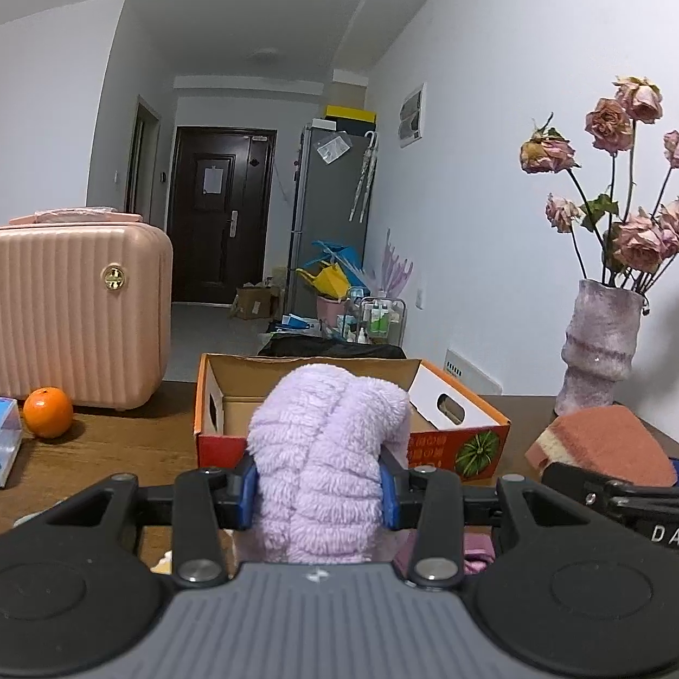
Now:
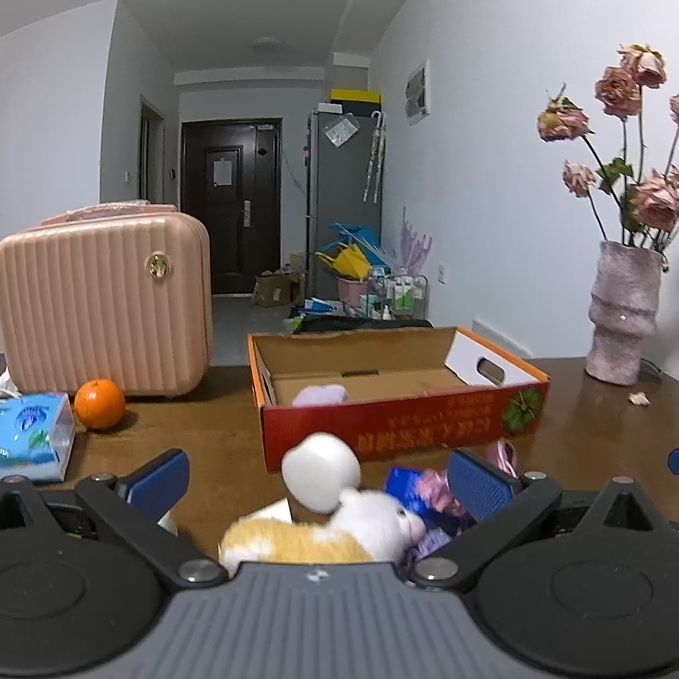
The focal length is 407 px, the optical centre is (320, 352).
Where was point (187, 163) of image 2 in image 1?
[179, 168]
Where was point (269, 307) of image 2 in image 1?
[247, 320]
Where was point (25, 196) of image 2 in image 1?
[14, 187]
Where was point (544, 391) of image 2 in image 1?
[504, 434]
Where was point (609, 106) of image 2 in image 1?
[599, 139]
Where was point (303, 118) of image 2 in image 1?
[297, 132]
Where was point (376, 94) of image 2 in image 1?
[372, 114]
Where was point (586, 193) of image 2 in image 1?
[568, 229]
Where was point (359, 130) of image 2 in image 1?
[351, 149]
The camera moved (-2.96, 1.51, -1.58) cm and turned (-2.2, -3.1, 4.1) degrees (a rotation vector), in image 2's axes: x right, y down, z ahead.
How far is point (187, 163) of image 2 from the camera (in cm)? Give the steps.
Match in image 1: (179, 168)
Lens distortion: too large to triangulate
Depth by eye ≈ 418.1 cm
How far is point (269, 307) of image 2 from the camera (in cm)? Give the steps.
Match in image 1: (247, 320)
Lens distortion: small
Without the rotation = (247, 320) rotated by (2.2, 3.1, -4.1) degrees = (267, 309)
Shift in x = 267 - 269 = -2 px, too small to triangulate
Depth by eye ≈ 420.6 cm
